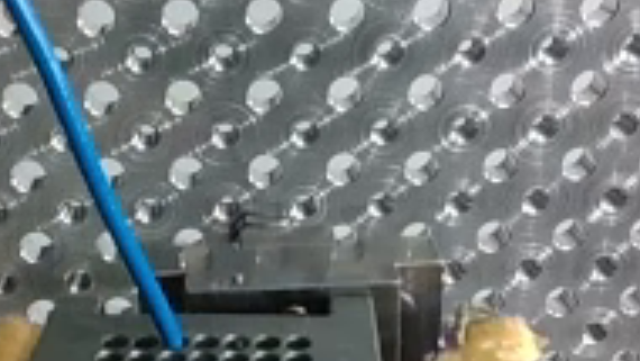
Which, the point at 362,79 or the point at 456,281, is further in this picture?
the point at 456,281

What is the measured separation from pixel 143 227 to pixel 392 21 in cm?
8.2

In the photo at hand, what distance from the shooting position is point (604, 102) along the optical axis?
25.8cm

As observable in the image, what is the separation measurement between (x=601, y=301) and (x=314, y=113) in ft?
0.32

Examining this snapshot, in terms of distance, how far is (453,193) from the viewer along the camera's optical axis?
264 mm

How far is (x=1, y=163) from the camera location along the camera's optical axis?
0.815 feet

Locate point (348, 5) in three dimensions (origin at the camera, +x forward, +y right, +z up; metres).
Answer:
(0.243, 0.007, 0.041)

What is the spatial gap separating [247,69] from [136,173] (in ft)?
0.13

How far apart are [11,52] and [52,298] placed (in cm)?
6.7

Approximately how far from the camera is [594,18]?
25.0 cm

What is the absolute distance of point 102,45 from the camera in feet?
0.79

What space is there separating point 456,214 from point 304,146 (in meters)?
0.04

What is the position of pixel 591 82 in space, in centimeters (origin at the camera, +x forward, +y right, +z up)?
(25.6, 6.6, 2.4)

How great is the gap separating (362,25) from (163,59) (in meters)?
0.05

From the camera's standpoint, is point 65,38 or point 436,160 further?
point 436,160

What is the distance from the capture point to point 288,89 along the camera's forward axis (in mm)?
249

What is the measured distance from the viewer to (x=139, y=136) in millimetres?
249

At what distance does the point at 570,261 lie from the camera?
0.902 ft

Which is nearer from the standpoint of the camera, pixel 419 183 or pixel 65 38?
pixel 65 38

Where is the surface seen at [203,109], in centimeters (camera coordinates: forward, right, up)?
(24.9, -2.9, 1.7)

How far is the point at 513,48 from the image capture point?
251 mm
